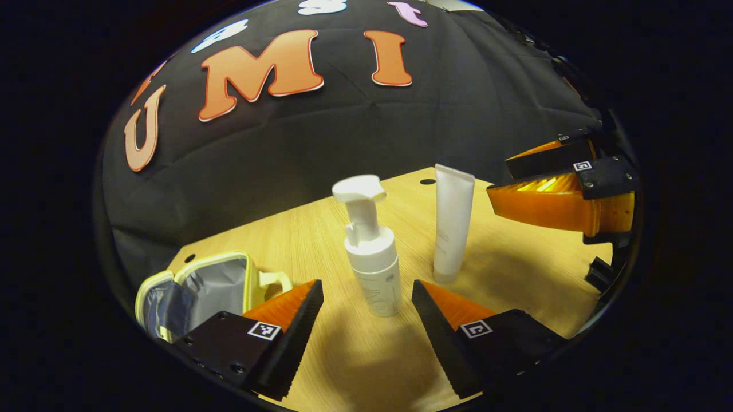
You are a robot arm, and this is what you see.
Let me know the depth of the white pump bottle at pixel x=372, y=252. (in centimetres)
about 14 cm

Depth estimate for the white tube at pixel x=452, y=223, please. (in centimetres)
about 19 cm

Is the spot at x=249, y=268 in front of the spot at x=300, y=97, as seen from the camera? Return a boolean.
true

Distance between the pale wooden bench at pixel x=515, y=269 and the white tube at pixel x=452, y=223 please
(in centimetres)
about 20 cm

Depth of the spot at x=284, y=121 from the viewer (centimetres)?
about 44 cm

For the spot at x=505, y=234 and the pale wooden bench at pixel x=515, y=269, which is farther from the camera?
the spot at x=505, y=234

Find the depth of the spot at x=256, y=199. (in centimetres)
about 52 cm

